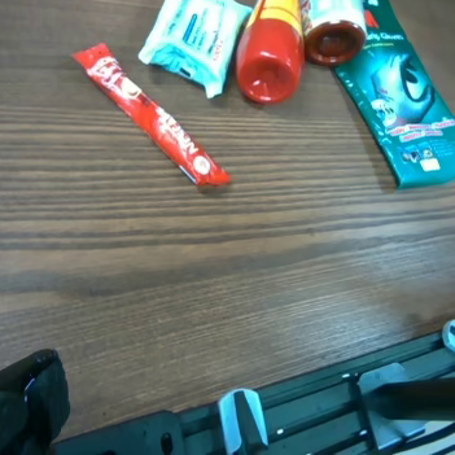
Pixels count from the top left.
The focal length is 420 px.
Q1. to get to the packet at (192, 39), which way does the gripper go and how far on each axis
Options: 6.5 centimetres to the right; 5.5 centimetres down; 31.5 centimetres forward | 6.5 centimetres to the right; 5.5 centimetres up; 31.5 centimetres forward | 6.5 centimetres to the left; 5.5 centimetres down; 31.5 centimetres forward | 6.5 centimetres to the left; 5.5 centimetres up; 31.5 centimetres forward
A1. 6.5 centimetres to the left; 5.5 centimetres up; 31.5 centimetres forward

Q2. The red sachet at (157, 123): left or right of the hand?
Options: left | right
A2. left

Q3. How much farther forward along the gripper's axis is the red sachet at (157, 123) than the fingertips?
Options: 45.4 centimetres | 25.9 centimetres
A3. 25.9 centimetres

